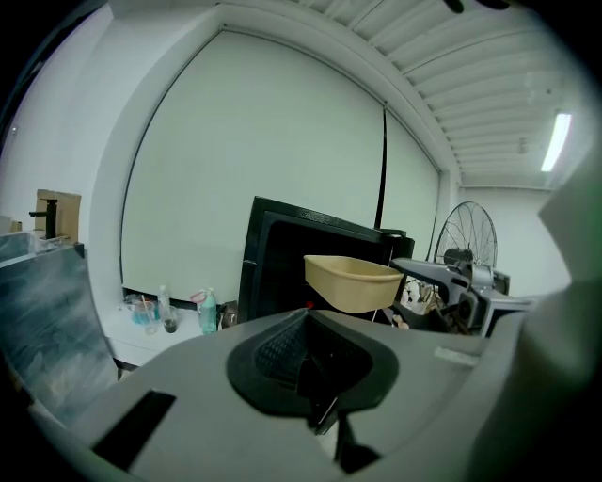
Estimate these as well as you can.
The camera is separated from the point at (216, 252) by 0.683 metres.
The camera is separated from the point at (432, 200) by 1.702 metres.
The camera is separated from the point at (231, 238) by 0.706 metres.
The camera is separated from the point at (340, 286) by 0.165 metres.
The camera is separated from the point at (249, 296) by 0.230 metres.
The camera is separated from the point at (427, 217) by 1.640 metres.
